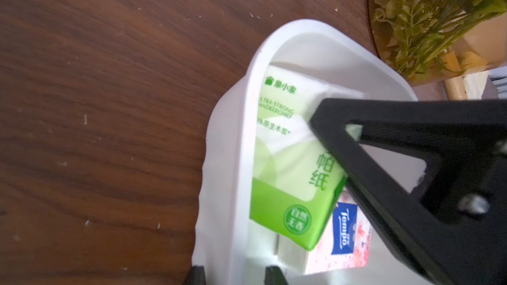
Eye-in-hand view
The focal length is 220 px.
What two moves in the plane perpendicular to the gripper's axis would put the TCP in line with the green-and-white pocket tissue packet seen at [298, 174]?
Right by 2.5 centimeters, then up by 3.2 centimeters.
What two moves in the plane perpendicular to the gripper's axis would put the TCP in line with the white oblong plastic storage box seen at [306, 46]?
Right by 3.2 centimeters, then up by 7.8 centimeters.
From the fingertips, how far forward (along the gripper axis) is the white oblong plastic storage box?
5.5 centimeters.
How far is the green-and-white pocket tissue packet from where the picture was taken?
9.9 centimeters.
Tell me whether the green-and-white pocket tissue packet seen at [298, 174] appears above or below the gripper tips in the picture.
Above.
